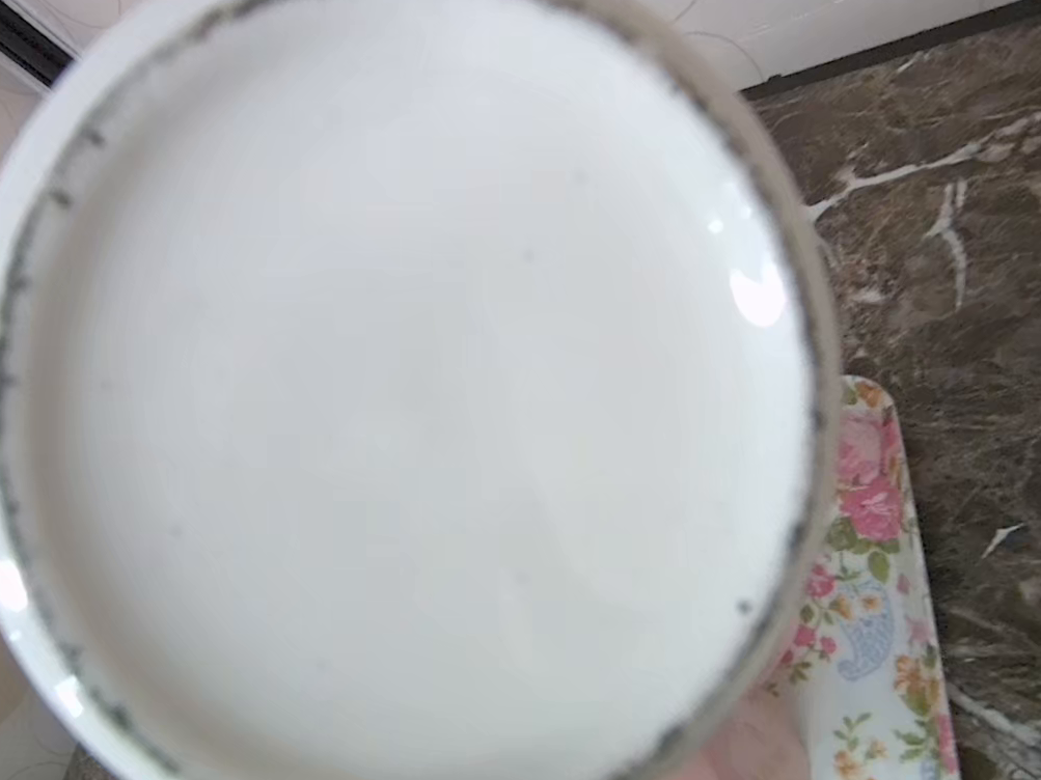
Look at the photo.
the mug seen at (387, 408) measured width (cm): 7.4
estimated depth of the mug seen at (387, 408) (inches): 2.4
